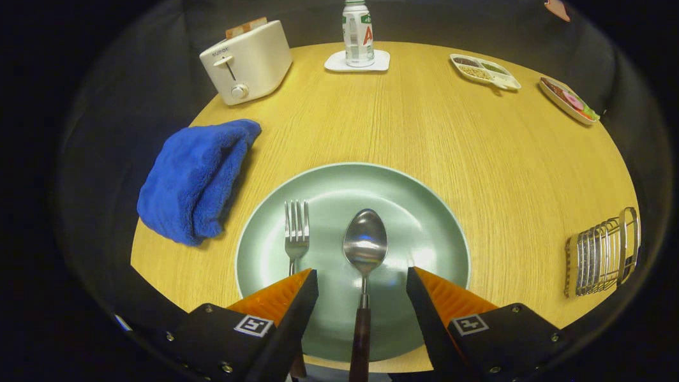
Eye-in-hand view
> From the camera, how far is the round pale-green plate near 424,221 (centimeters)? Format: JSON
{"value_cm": 17.7}
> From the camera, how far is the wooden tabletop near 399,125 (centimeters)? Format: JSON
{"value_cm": 25.7}
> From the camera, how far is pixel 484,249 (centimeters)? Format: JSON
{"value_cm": 16.0}
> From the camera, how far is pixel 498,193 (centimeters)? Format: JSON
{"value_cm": 18.5}
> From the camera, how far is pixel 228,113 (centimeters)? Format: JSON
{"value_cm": 33.5}
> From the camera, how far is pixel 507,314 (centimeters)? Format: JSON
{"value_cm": 5.2}
